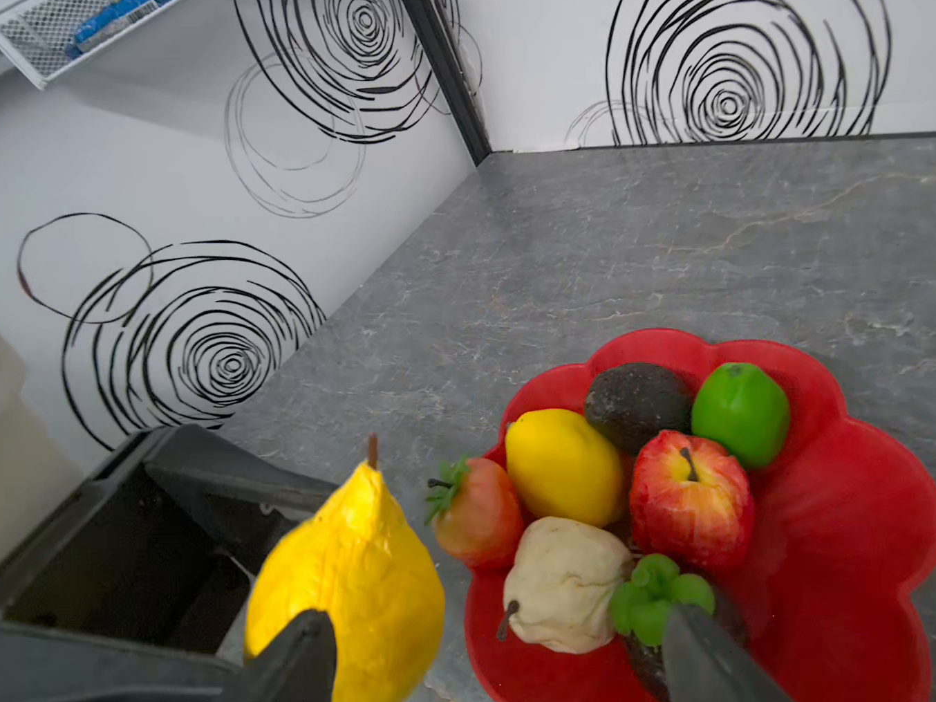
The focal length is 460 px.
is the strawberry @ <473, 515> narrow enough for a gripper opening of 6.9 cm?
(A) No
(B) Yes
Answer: B
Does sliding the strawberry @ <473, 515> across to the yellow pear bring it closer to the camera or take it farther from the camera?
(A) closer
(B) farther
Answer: A
